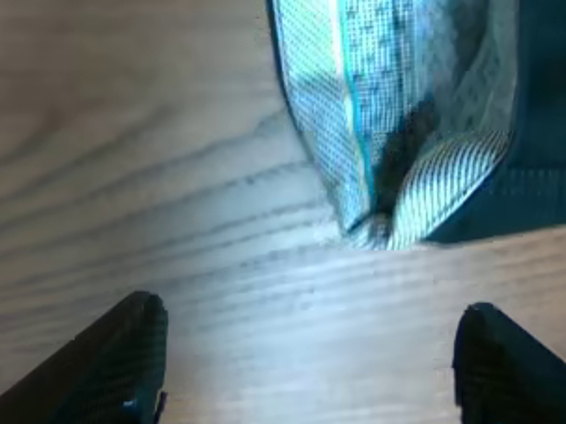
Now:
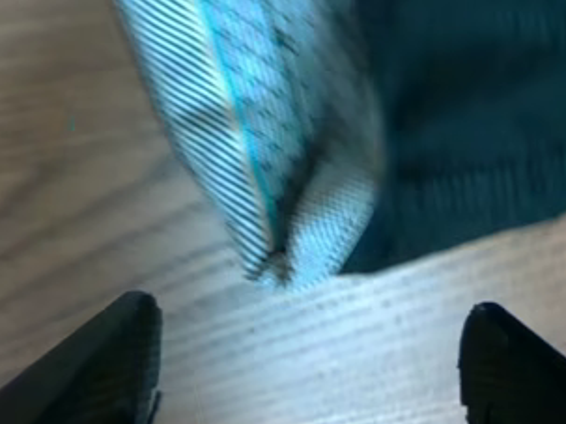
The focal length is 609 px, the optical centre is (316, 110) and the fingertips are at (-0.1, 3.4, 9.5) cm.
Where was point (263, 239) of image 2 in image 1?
[359, 200]
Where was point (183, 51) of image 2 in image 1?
[311, 23]
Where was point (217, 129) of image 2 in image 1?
[329, 97]
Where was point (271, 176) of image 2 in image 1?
[370, 146]
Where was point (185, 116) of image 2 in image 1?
[301, 81]
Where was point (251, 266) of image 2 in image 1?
[346, 223]
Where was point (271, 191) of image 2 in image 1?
[369, 159]
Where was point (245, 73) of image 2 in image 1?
[360, 51]
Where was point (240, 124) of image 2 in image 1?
[348, 95]
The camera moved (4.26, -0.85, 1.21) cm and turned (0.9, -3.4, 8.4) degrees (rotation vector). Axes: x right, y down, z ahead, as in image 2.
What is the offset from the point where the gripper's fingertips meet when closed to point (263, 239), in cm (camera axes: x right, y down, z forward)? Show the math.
In image 1: (359, 200)
Lens distortion: small
With the camera's turn undone = (359, 200) rotated by (-0.9, 3.4, -8.4) degrees = (409, 200)
Parallax in x = 409 - 263 = 146 px
Pixels from centre = 409 - 316 = 93 px
Depth = (focal length * move right - pixels from centre * move ahead) / parallax = (609 * 4.26 - 93 * 1.21) / 146 = (2594.34 - 112.53) / 146 = 2481.81 / 146 = 17.0 cm
Right of the camera = (x - centre x) * depth / focal length = (263 - 316) * 17.0 / 609 = -1.5 cm
Down from the camera = (y - centre y) * depth / focal length = (239 - 110) * 17.0 / 609 = 3.6 cm
Offset = (right, down, depth) - fingertips = (-1.5, 3.6, 17.0) - (-0.1, 3.4, 9.5) = (-1.4, 0.2, 7.5) cm
Is that point where the fingertips would close? no
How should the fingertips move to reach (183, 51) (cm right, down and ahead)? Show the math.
In image 1: (311, 23)
Lens distortion: small
With the camera's turn undone = (311, 23) rotated by (-0.9, 3.4, -8.4) degrees = (335, 32)
Parallax in x = 335 - 183 = 152 px
Pixels from centre = 335 - 316 = 19 px
Depth = (focal length * move right - pixels from centre * move ahead) / parallax = (609 * 4.26 - 19 * 1.21) / 152 = (2594.34 - 22.99) / 152 = 2571.35 / 152 = 16.9 cm
Right of the camera = (x - centre x) * depth / focal length = (183 - 316) * 16.9 / 609 = -3.7 cm
Down from the camera = (y - centre y) * depth / focal length = (51 - 110) * 16.9 / 609 = -1.6 cm
Offset = (right, down, depth) - fingertips = (-3.7, -1.6, 16.9) - (-0.1, 3.4, 9.5) = (-3.6, -5.0, 7.4) cm
Is that point where the fingertips would close? no
